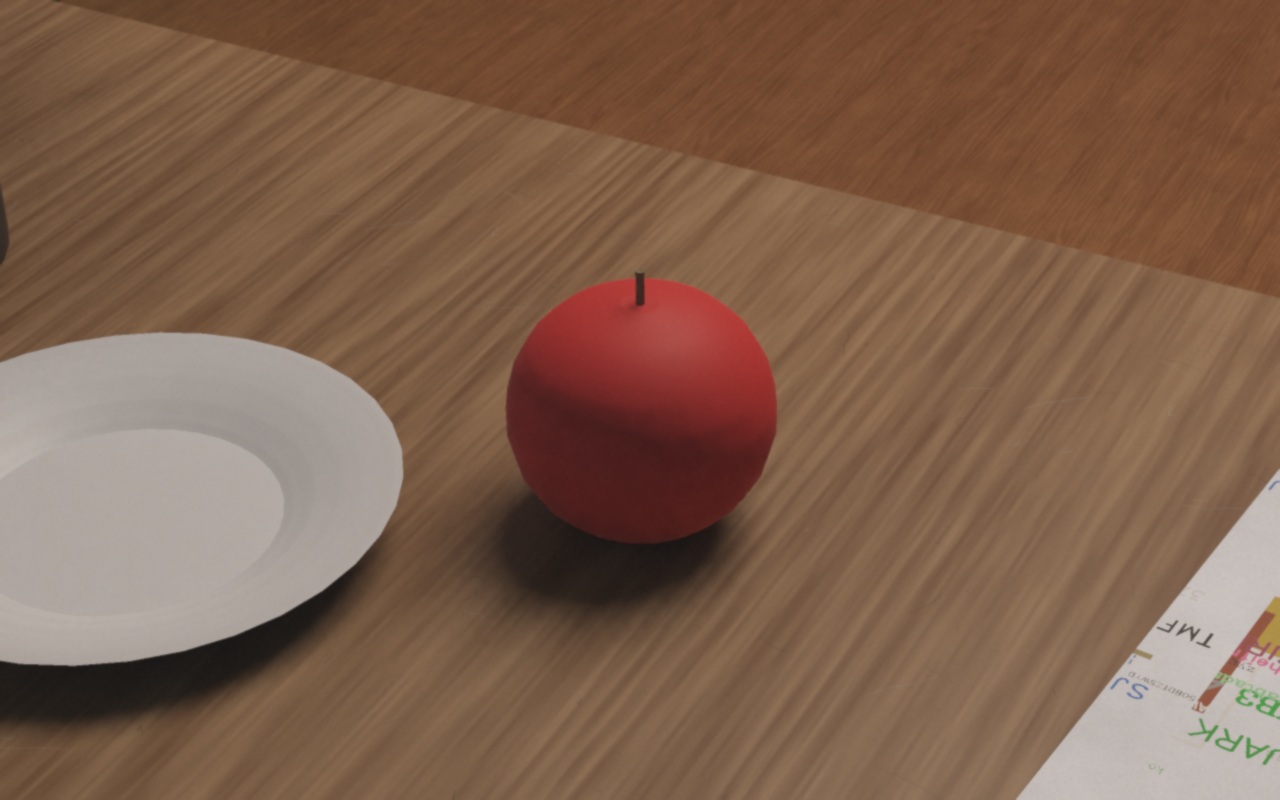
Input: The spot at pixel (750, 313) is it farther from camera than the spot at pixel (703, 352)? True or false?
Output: true
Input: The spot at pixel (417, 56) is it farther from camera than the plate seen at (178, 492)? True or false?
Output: true
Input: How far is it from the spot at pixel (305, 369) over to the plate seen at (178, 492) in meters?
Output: 0.057 m
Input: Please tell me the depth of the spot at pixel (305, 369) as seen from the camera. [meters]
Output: 0.725 m
